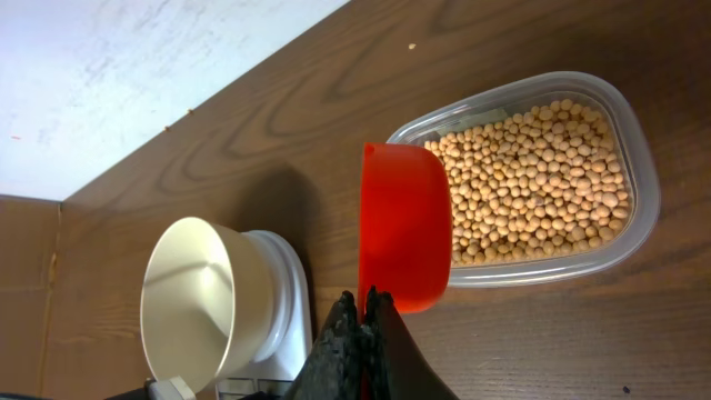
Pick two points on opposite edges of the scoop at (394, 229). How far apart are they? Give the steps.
Physical span ≈ 2.9 cm
Edges: (360, 228), (451, 231)
Span in pixels = sqrt((451 - 360)^2 + (231 - 228)^2) = 91 px
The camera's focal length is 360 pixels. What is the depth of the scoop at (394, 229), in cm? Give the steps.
Distance from the camera = focal length * physical span / span in pixels = 360 * 2.9 / 91 = 11.5 cm
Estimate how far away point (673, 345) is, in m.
0.213
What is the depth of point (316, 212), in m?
0.398
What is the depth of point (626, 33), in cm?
25.1
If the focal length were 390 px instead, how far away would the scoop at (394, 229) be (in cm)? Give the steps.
Distance from the camera = focal length * physical span / span in pixels = 390 * 2.9 / 91 = 12.4 cm
